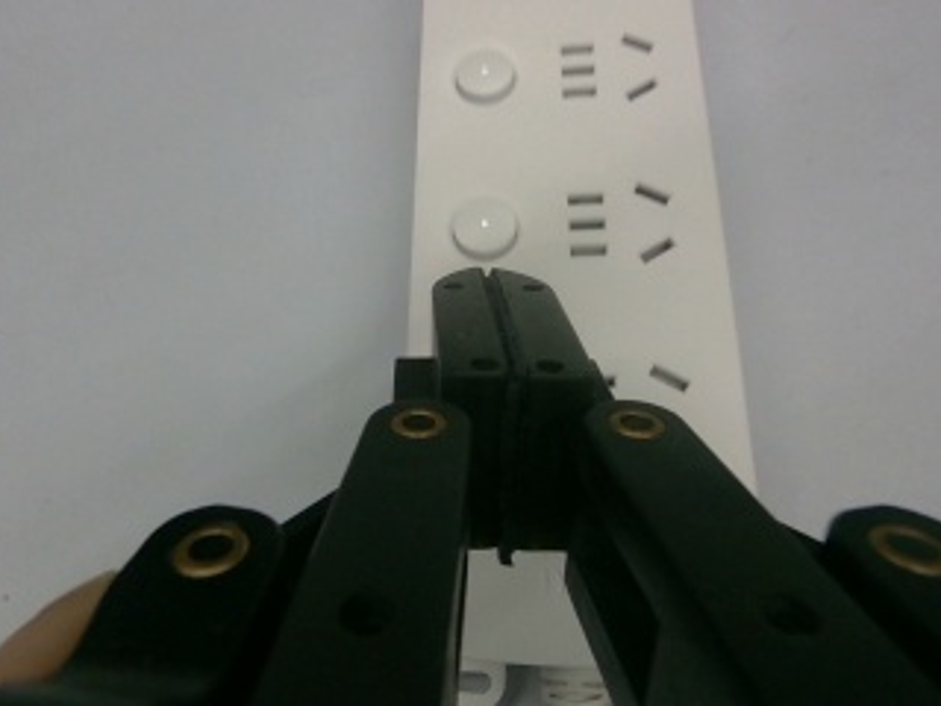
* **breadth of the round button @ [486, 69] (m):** 0.014
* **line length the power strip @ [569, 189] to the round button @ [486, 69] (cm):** 4.1
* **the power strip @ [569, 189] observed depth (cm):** 14.8
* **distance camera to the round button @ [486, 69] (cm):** 16.2
